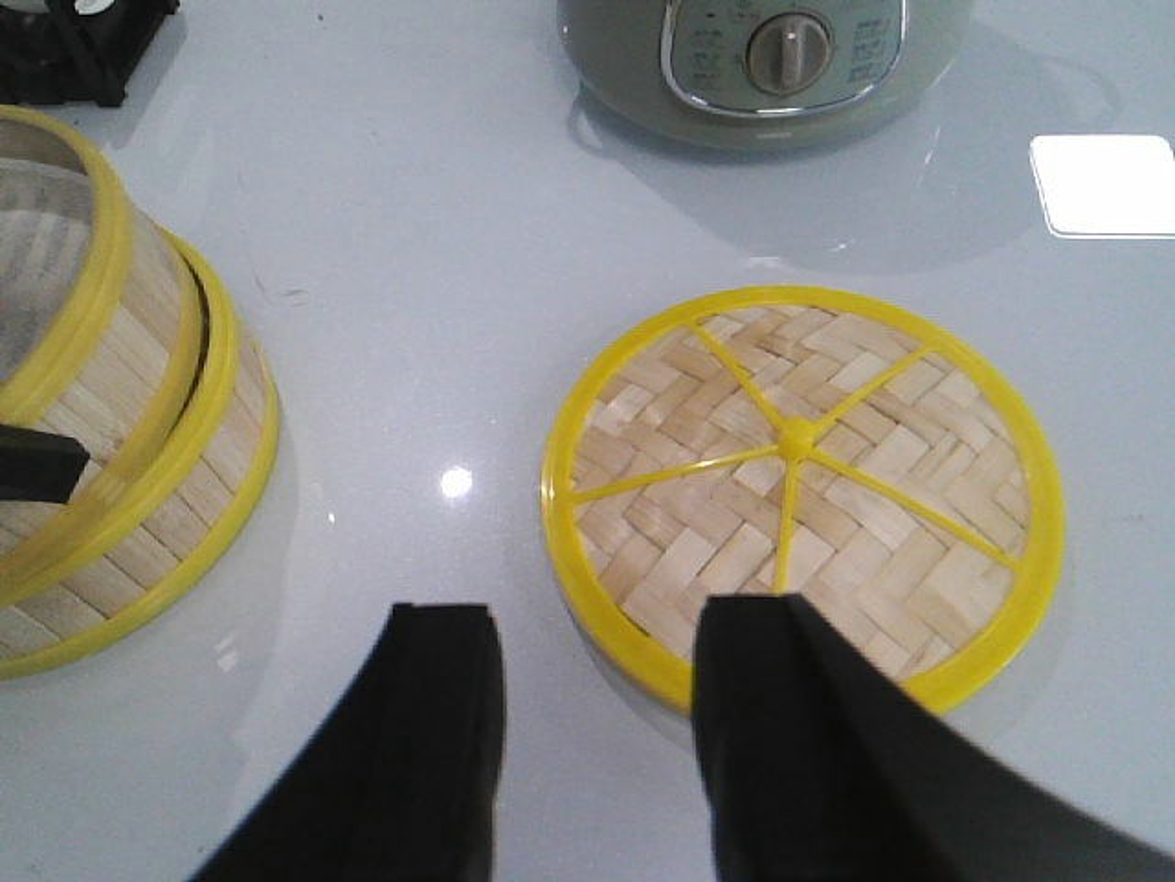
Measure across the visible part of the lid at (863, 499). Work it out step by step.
Actual span ~ 21.9 cm
Edges: (540, 499), (1062, 499)
Apparent span = 1062 - 540 = 522 px
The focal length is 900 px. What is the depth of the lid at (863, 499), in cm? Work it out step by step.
Distance = focal length * actual span / apparent span = 900 * 21.9 / 522 = 37.8 cm
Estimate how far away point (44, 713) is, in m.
0.38
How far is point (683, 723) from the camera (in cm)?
35.9
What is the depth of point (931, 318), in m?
0.46
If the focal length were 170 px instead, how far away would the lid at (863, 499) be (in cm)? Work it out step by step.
Distance = focal length * actual span / apparent span = 170 * 21.9 / 522 = 7.1 cm
